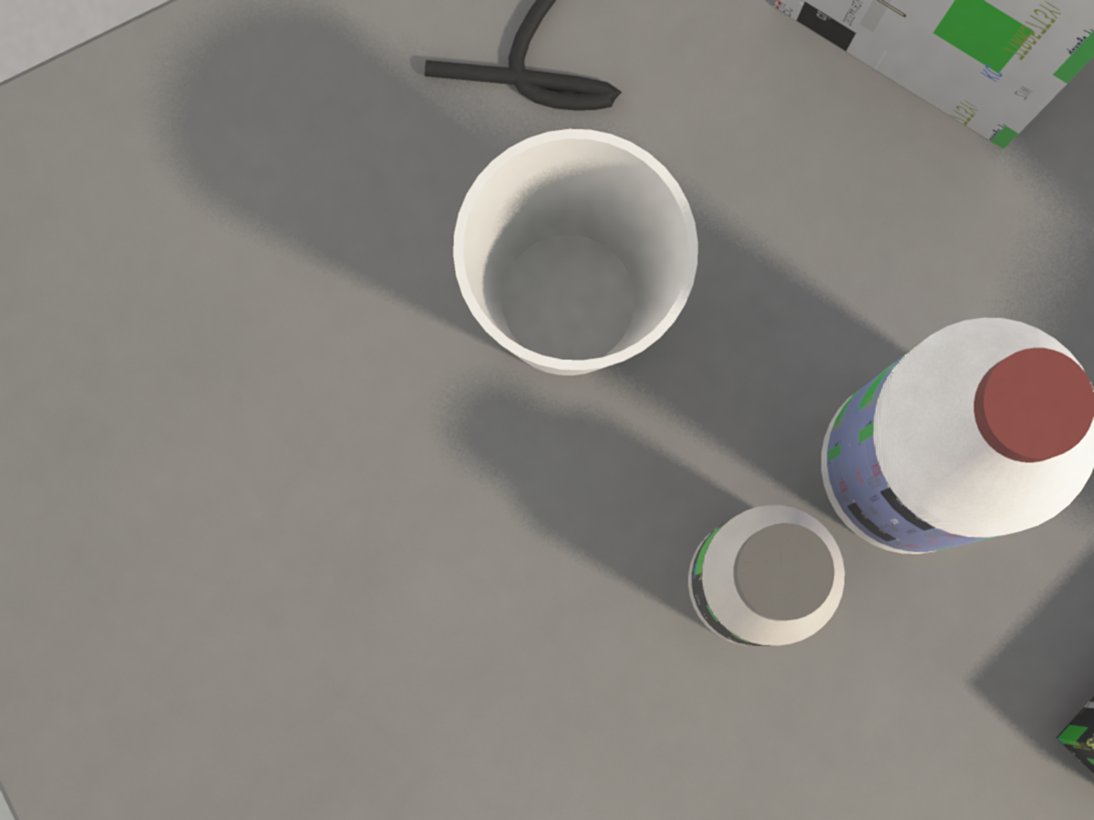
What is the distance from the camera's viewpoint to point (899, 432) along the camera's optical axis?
0.63m

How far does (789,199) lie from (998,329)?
0.537ft

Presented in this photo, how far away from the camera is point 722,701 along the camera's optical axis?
763mm

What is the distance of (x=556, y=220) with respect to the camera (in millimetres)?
758

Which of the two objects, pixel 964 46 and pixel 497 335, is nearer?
pixel 497 335

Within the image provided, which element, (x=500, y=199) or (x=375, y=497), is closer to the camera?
(x=500, y=199)

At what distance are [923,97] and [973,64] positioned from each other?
0.06 metres

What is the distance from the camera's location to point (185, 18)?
0.79m

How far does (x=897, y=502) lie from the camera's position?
2.175 feet

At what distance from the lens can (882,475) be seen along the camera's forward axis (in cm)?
65.9

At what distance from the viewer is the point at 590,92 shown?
782 millimetres

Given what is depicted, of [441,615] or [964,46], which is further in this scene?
[441,615]

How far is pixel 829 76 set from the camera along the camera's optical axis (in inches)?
31.04

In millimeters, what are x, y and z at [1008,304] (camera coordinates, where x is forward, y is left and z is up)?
(780, -165, 38)

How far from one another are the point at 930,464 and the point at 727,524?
9.5 cm

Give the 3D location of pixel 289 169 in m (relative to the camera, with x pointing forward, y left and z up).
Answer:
(0.782, 0.092, 0.086)

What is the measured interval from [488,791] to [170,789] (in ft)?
0.36
